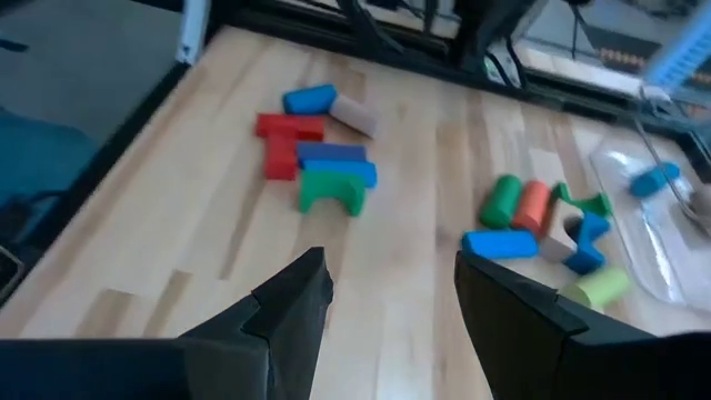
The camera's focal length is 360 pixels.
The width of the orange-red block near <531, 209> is 0.03 m.
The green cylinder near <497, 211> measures 0.03 m across.
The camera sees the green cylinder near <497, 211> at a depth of 0.37 m.
